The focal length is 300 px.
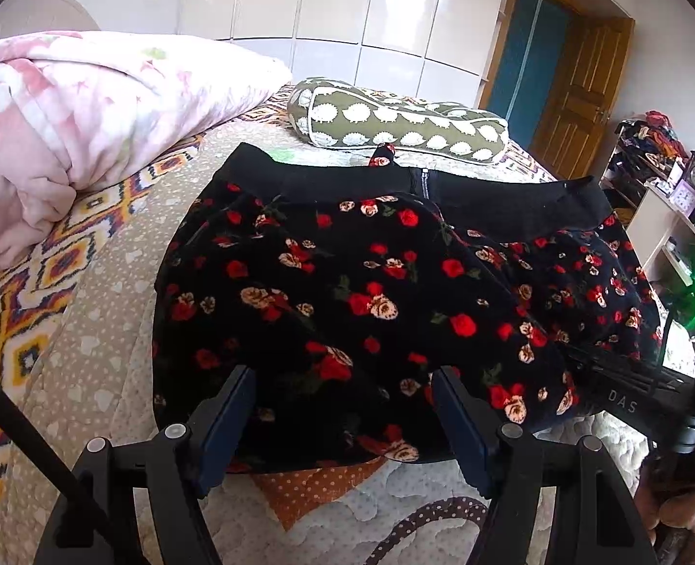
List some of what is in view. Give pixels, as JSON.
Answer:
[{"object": "pink quilt", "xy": [56, 126]}]

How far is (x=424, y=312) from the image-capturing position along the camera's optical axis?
16.0 centimetres

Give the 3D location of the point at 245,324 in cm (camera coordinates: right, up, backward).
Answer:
(-4.9, -2.0, -13.7)

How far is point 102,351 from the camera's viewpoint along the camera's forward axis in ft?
0.514

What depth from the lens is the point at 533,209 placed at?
0.292m

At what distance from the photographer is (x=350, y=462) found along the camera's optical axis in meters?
0.113

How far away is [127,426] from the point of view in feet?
0.420

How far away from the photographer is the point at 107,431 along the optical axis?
121mm

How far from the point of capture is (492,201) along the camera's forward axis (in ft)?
0.993

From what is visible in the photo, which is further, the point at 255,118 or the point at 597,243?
the point at 255,118

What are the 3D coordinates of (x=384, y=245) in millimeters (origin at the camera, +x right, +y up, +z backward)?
(24, 24, -190)

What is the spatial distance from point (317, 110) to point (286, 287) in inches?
14.62

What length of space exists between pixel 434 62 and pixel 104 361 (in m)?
2.263

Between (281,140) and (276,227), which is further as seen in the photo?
(281,140)

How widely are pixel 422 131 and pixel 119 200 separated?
1.597ft

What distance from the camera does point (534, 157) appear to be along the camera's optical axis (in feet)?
8.638

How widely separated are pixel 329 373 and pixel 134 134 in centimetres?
41.8

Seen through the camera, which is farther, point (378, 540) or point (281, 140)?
point (281, 140)
